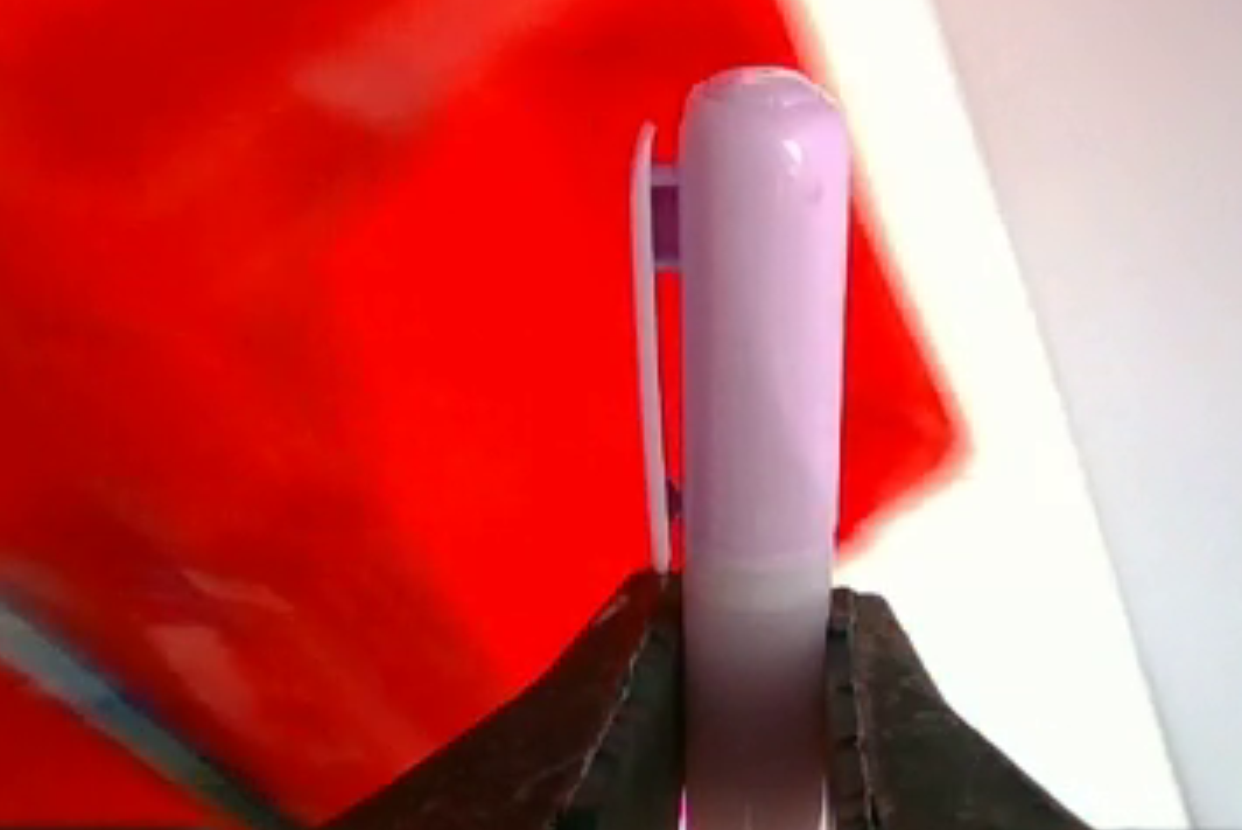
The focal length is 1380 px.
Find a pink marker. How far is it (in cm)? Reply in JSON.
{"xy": [760, 134], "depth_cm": 10.8}
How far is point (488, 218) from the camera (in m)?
0.275
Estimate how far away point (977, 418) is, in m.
0.435
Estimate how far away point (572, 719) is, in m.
0.102
